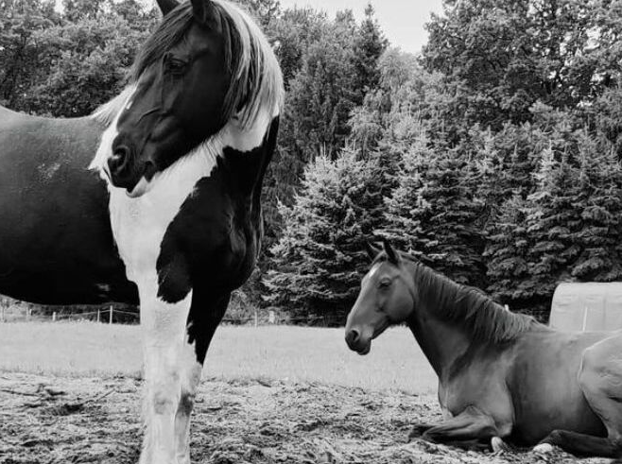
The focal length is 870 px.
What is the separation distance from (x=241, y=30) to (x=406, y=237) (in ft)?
94.4

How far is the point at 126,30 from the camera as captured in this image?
39685 mm

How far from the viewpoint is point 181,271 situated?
13.6ft

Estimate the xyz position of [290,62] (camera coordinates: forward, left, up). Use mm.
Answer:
(47085, 1136, 9052)

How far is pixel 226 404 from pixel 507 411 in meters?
2.47

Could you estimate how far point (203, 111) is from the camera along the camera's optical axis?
4.07 meters

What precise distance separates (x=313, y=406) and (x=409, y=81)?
39.4m

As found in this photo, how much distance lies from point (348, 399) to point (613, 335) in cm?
281

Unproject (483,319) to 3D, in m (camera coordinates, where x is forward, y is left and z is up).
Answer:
(7.17, -1.39, -0.72)

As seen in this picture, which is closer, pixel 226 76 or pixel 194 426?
pixel 226 76

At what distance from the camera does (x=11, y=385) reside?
837 cm

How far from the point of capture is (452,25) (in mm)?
42694

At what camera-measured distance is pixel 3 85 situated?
3926 centimetres

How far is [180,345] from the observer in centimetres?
417

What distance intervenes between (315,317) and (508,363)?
25.5 m

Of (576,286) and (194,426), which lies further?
(576,286)

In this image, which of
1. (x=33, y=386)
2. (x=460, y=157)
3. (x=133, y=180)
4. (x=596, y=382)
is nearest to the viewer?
(x=133, y=180)

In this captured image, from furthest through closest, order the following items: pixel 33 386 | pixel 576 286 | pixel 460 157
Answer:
pixel 460 157 → pixel 576 286 → pixel 33 386

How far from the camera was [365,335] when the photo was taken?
23.7ft

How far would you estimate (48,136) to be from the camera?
4516 mm

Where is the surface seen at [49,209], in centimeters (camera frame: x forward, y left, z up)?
(432, 133, 12)

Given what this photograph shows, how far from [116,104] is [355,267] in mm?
27870

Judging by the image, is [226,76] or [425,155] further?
[425,155]
